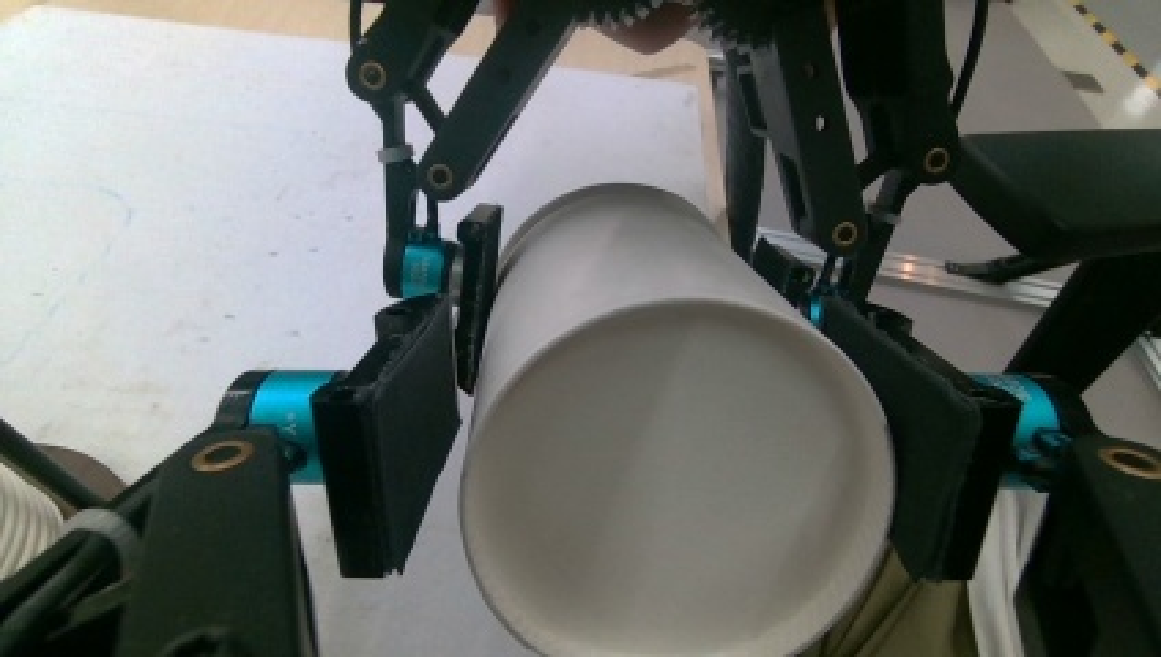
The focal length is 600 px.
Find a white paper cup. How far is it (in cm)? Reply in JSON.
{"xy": [680, 485], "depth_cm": 7.6}
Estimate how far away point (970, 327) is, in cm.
105.4
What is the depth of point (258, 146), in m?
0.35
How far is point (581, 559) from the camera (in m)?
0.08
